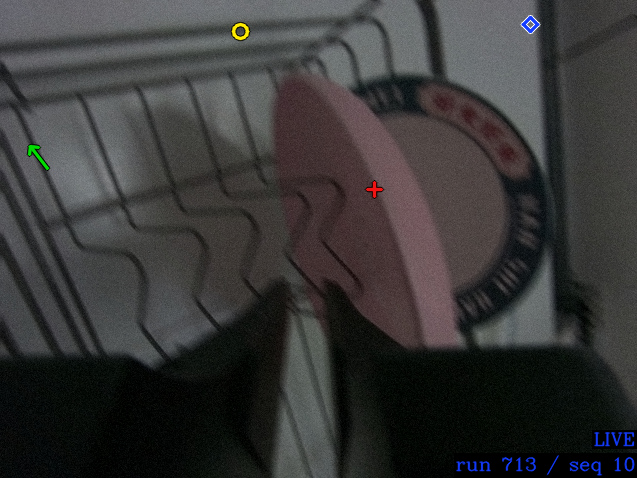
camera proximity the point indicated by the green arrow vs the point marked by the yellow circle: The point indicated by the green arrow.
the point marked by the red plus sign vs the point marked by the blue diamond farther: The point marked by the blue diamond.
